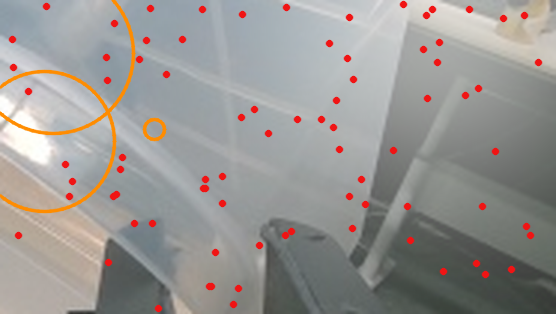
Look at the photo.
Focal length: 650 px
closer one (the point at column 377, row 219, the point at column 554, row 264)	The point at column 554, row 264.
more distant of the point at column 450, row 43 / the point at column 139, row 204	The point at column 450, row 43.
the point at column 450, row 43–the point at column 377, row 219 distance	1.0 meters.
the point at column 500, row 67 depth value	1.0 meters.
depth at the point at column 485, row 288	1.9 meters.
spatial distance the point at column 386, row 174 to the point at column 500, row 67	1.1 meters.
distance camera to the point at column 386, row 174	2.1 meters.
